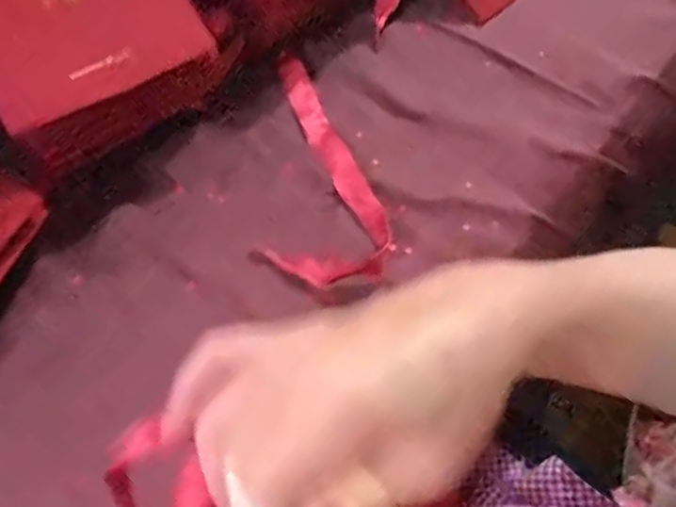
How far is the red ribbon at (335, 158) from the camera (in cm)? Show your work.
Edges: (302, 62), (286, 273)
Physical size ≈ 15.0 cm
Apparent size = sqrt((302 - 286)^2 + (273 - 62)^2) = 212 px
Focal length ≈ 630 px
Distance = focal length * physical size / apparent size = 630 * 15.0 / 212 = 44.6 cm
